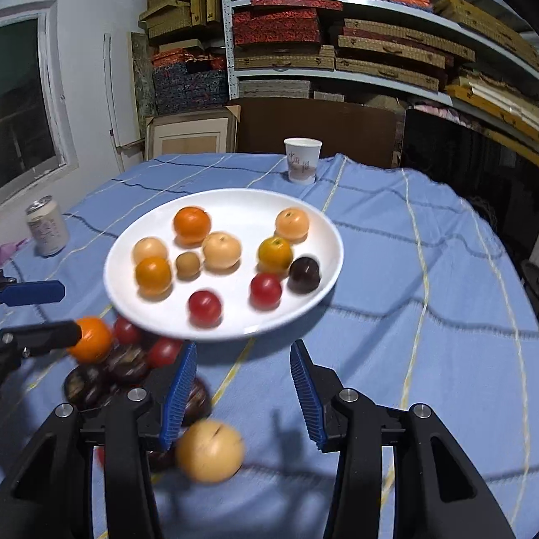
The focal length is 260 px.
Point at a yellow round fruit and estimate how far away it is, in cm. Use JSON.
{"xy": [276, 256], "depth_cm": 23.9}
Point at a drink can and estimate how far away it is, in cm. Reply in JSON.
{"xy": [45, 218], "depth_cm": 30.5}
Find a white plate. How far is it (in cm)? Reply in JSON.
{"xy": [241, 213], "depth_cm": 35.1}
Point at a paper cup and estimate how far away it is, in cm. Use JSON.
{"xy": [301, 149], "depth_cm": 41.6}
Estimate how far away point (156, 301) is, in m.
0.241
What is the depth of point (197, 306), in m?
0.205
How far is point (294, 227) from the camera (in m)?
0.288
